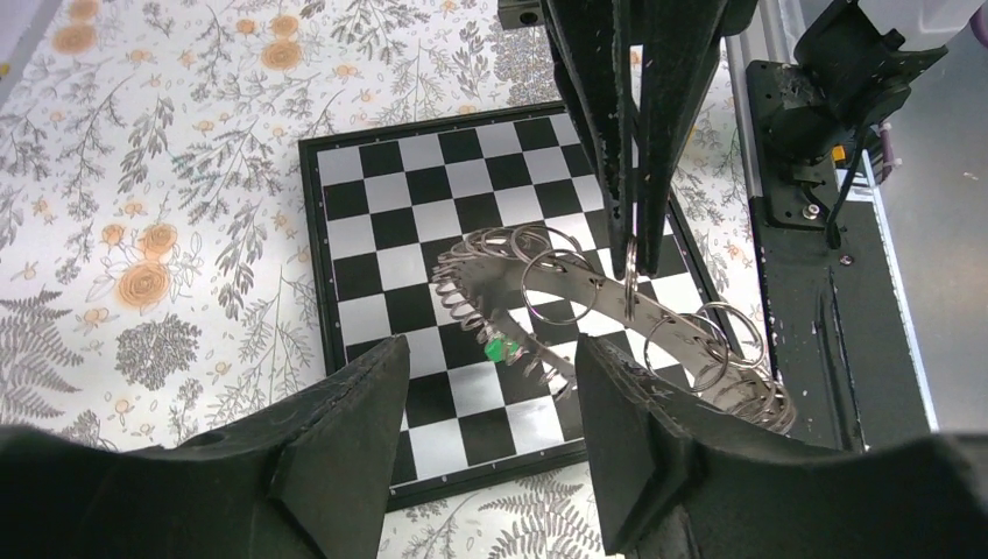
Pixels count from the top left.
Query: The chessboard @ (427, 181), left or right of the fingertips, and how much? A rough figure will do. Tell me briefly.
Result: Around 2in left.
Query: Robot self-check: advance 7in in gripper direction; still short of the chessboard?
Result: yep
